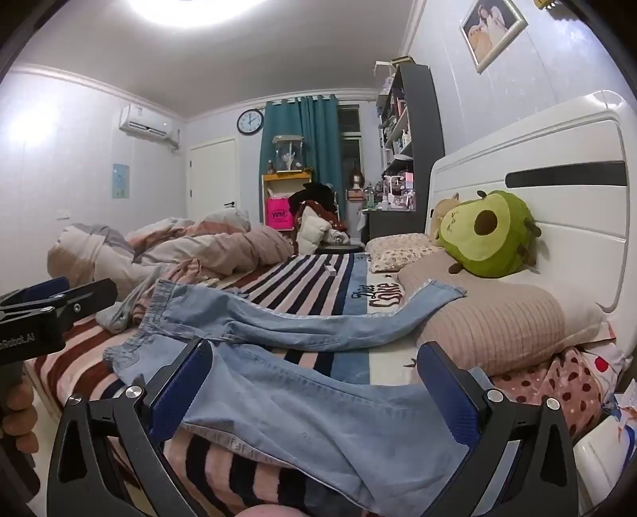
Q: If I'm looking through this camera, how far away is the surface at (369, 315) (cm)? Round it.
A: 62 cm
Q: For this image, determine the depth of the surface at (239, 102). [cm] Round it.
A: 293 cm
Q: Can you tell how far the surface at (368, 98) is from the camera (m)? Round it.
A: 2.76 m
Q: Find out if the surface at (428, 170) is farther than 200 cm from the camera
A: no
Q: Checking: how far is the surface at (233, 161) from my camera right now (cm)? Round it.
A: 322 cm
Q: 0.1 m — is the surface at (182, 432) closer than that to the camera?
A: no
